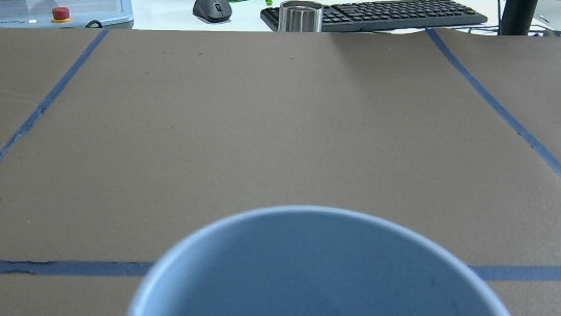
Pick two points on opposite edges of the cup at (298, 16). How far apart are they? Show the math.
Actual size ≈ 5.5 cm
Edge pixels: (279, 16), (321, 16)
Size in the image = 321 − 279 = 42 px
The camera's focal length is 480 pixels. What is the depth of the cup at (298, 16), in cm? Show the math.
Distance from the camera = focal length × actual size ÷ size in the image = 480 × 5.5 ÷ 42 = 62.9 cm
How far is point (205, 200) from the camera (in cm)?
30.6
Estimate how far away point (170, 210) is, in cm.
29.6
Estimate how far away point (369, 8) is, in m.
0.995
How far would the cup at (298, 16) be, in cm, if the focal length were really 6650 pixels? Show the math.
Distance from the camera = focal length × actual size ÷ size in the image = 6650 × 5.5 ÷ 42 = 870.8 cm
